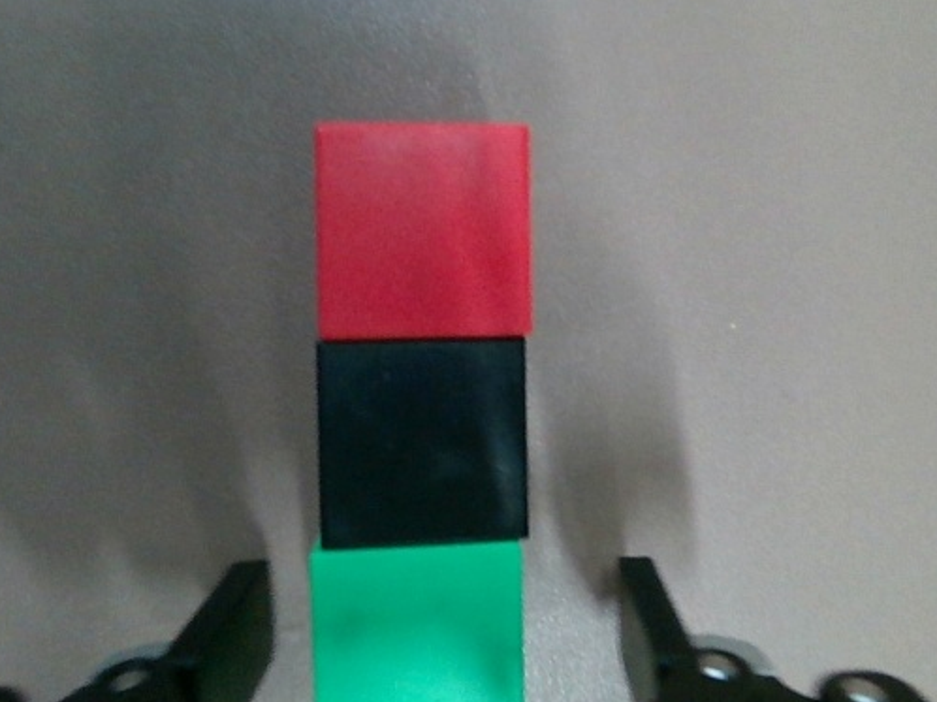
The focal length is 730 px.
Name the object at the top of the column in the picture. A red block
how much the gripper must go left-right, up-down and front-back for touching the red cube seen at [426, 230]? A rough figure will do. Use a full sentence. To bring the fingertips to the red cube seen at [426, 230], the gripper must move 0 cm to the left, 8 cm up and 4 cm back.
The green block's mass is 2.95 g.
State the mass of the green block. The green block has a mass of 2.95 g.
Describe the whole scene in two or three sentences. Three square-faced blocks are lined up in a column on a plain grey surface: red at the top, black in the middle and green at the bottom. The black fingers of a gripper reach in from the lower left and lower right, on either side of the green block. Soft shadows fall across the surface.
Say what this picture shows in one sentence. A gripper's two dark fingers are on either side of the near end of a row of red, black and green blocks on a grey surface.
